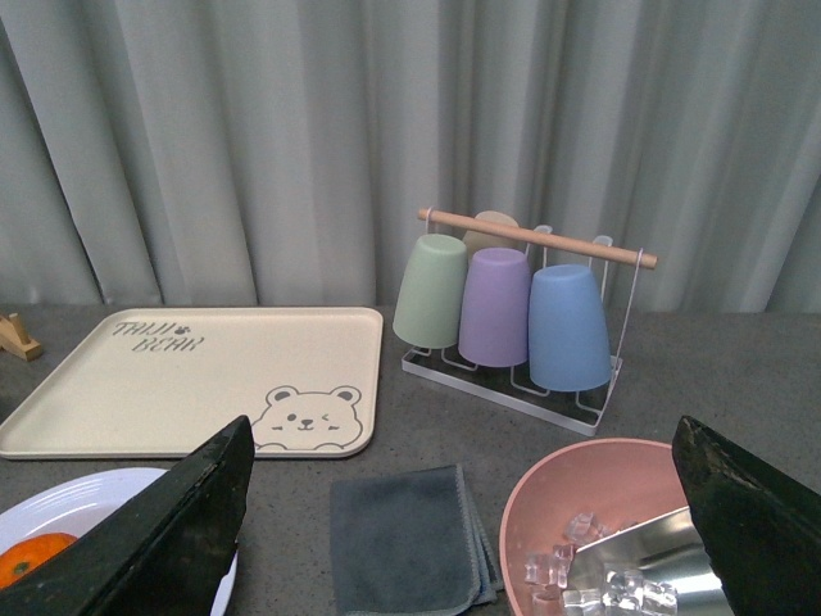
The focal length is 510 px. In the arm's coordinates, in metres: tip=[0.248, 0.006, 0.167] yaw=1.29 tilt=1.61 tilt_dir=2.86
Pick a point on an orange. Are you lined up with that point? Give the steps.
Orange: at (27, 555)
Where the gripper would land if it went straight down: below the picture
Gap right in the picture ≈ -0.280 m
Gap up in the picture ≈ 0.154 m
Picture right, in the arm's axes = (cos(yaw), sin(yaw)) = (cos(1.29), sin(1.29)) = (0.277, 0.961)
Picture up, in the arm's axes = (-sin(yaw), cos(yaw)) = (-0.961, 0.277)
Move = gap right × picture right + gap up × picture up = -0.280 × (0.277, 0.961) + 0.154 × (-0.961, 0.277) = (-0.226, -0.226) m
Target = tip + move = (0.248, 0.006) + (-0.226, -0.226) = (0.022, -0.220) m
Distance to move = √((-0.226)² + (-0.226)²) = 0.320 m
Lined up (within 0.02 m)? 0.320 ≥ 0.02, so no
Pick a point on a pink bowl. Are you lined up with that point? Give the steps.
Pink bowl: at (622, 480)
Where the gripper would land if it went straight down: below the picture
Gap right in the picture ≈ 0.147 m
Gap up in the picture ≈ 0.205 m
Picture right, in the arm's axes = (cos(yaw), sin(yaw)) = (cos(1.29), sin(1.29)) = (0.277, 0.961)
Picture up, in the arm's axes = (-sin(yaw), cos(yaw)) = (-0.961, 0.277)
Move = gap right × picture right + gap up × picture up = 0.147 × (0.277, 0.961) + 0.205 × (-0.961, 0.277) = (-0.156, 0.198) m
Target = tip + move = (0.248, 0.006) + (-0.156, 0.198) = (0.092, 0.204) m
Distance to move = √((-0.156)² + 0.198²) = 0.252 m
Lined up (within 0.02 m)? 0.252 ≥ 0.02, so no
